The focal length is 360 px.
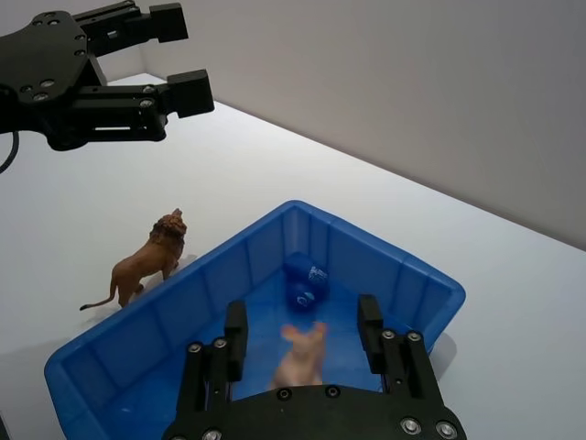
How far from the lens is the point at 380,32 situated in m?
0.45

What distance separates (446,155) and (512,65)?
12.7cm

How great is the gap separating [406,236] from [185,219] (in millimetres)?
273

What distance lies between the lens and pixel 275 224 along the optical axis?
343mm

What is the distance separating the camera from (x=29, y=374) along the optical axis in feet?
0.99

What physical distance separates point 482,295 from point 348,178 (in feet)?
0.78

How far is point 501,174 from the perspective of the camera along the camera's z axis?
432 millimetres

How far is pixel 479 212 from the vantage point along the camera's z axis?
453 mm

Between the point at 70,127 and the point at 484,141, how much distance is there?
1.405ft

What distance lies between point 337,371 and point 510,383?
0.14 metres

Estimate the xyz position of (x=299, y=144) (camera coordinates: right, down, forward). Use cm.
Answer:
(1.4, -12.5, 59.4)

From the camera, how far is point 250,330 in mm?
323

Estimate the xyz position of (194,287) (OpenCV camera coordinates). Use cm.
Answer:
(-7.9, 5.5, 29.4)

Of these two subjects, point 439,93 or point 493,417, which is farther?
point 439,93

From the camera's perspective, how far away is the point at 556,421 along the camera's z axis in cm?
26.3

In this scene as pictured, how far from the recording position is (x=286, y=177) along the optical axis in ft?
1.72

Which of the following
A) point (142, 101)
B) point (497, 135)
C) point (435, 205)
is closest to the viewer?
point (142, 101)

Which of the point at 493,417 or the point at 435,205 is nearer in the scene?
the point at 493,417

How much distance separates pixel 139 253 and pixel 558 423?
1.194 feet

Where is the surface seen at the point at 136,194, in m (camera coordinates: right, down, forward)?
(-0.215, -0.036, 0.500)

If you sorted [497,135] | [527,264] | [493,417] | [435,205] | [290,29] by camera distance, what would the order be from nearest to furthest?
[493,417], [527,264], [497,135], [435,205], [290,29]

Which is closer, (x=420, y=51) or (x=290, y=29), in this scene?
(x=420, y=51)

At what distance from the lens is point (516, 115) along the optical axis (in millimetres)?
391
